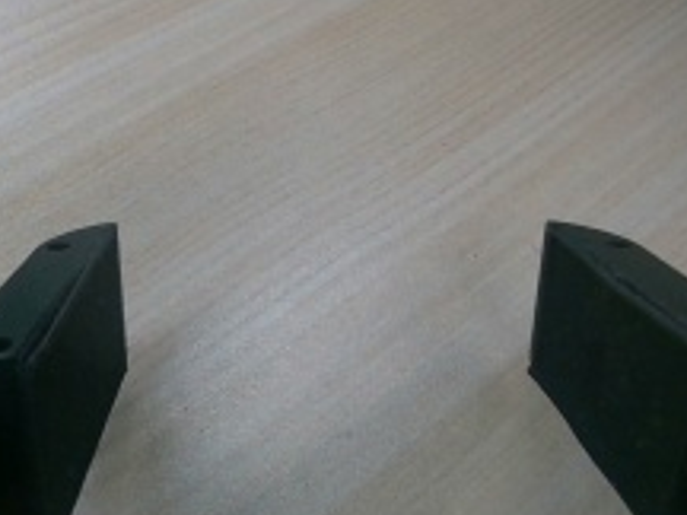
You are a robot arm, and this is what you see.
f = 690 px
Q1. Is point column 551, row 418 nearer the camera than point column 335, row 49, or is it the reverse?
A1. Point column 551, row 418.

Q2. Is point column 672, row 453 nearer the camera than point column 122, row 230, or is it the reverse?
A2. Point column 672, row 453.

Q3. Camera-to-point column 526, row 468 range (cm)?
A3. 11.4 cm.

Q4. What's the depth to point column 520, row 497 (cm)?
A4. 11.1 cm.

